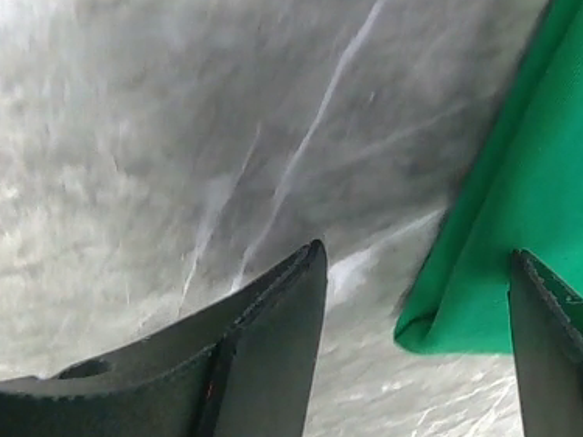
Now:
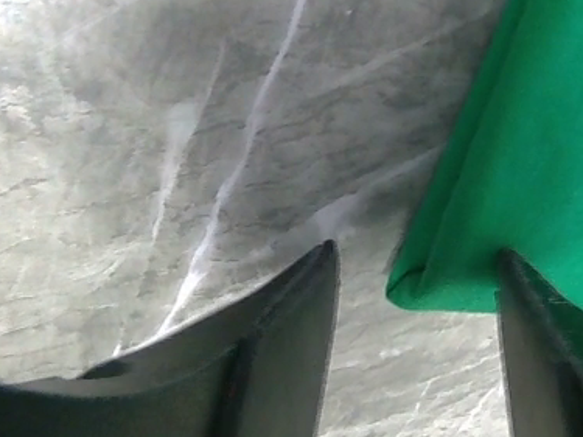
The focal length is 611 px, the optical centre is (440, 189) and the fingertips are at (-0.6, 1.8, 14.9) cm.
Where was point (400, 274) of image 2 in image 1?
[408, 319]
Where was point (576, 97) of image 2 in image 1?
[574, 171]
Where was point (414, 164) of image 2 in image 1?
[422, 222]
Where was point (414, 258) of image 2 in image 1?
[423, 303]
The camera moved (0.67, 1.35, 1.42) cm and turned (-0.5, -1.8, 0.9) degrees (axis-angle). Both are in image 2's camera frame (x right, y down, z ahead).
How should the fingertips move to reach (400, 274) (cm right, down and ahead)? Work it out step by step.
Same point in image 1: (408, 319)
Lens distortion: small
Corrected for the turn = (408, 319) rotated by (0.5, 1.8, -0.9) degrees = (429, 314)
Parallax in y = 314 - 274 = 40 px
Pixels from centre = 314 - 189 = 125 px
Depth = (focal length * move down - pixels from centre * move ahead) / parallax = (611 * 1.35 - 125 * 1.42) / 40 = (824.85 - 177.5) / 40 = 647.35 / 40 = 16.2 cm
Right of the camera = (x - centre x) * depth / focal length = (400 - 440) * 16.2 / 611 = -1.1 cm
Down from the camera = (y - centre y) * depth / focal length = (274 - 189) * 16.2 / 611 = 2.3 cm
From the fingertips = (right, down, depth) - fingertips = (-1.1, 2.3, 16.2) - (-0.6, 1.8, 14.9) = (-0.5, 0.5, 1.3) cm
Would the fingertips close on that exact spot? maybe
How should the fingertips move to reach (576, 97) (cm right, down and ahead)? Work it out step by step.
Same point in image 1: (574, 171)
Lens distortion: small
Corrected for the turn = (574, 171) rotated by (0.5, 1.8, -0.9) degrees = (594, 163)
Parallax in y = 163 - 97 = 66 px
Pixels from centre = 163 - 189 = -26 px
Depth = (focal length * move down - pixels from centre * move ahead) / parallax = (611 * 1.35 - (-26) * 1.42) / 66 = (824.85 - (-36.92)) / 66 = 861.77 / 66 = 13.1 cm
Right of the camera = (x - centre x) * depth / focal length = (576 - 440) * 13.1 / 611 = 2.9 cm
Down from the camera = (y - centre y) * depth / focal length = (97 - 189) * 13.1 / 611 = -2.0 cm
From the fingertips = (right, down, depth) - fingertips = (2.9, -2.0, 13.1) - (-0.6, 1.8, 14.9) = (3.5, -3.8, -1.8) cm
Would the fingertips close on that exact spot? no
